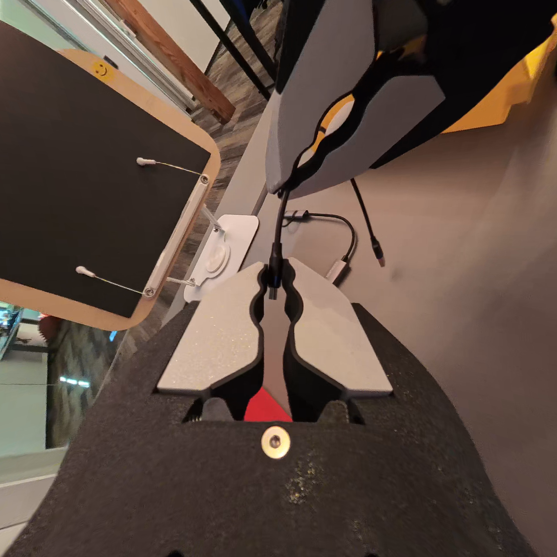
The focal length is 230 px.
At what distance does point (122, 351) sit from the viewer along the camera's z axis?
2.502m

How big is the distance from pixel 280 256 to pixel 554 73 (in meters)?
0.363

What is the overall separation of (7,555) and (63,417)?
14.259ft

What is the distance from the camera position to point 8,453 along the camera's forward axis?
2.635m

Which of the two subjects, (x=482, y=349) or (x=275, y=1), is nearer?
(x=482, y=349)

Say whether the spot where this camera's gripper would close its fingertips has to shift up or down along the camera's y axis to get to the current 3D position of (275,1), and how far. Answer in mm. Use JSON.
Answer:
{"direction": "up", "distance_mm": 3704}

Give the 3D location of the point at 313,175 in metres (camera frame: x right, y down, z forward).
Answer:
(0.020, -0.058, 0.133)

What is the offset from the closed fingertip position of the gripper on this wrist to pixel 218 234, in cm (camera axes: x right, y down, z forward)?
(-14.1, -9.5, 40.5)

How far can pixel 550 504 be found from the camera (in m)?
0.156

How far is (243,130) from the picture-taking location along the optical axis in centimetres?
242.8

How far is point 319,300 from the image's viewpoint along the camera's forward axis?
9.6 centimetres

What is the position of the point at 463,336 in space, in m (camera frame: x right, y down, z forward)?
(0.170, 0.053, 0.215)

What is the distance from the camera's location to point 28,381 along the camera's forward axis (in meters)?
3.801

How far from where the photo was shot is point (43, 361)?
4411 millimetres

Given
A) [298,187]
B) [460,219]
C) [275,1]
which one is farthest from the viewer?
[275,1]

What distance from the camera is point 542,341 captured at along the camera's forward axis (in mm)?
184

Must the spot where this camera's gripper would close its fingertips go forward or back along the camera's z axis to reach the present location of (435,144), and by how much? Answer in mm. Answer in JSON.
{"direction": "forward", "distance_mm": 152}

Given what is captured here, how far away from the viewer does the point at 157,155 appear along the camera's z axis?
34.7 centimetres

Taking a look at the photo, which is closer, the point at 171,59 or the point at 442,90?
the point at 442,90

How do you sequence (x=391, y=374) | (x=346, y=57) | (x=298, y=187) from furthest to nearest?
(x=298, y=187), (x=346, y=57), (x=391, y=374)

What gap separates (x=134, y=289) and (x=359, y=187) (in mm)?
366

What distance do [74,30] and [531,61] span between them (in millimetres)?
4416

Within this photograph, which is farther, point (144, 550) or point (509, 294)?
point (509, 294)

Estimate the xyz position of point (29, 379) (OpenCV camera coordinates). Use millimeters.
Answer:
(-4098, 1665, 3849)

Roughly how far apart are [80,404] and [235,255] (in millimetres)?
3575

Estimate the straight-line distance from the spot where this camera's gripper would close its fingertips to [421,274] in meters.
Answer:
0.192

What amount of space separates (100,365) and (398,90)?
12.033 feet
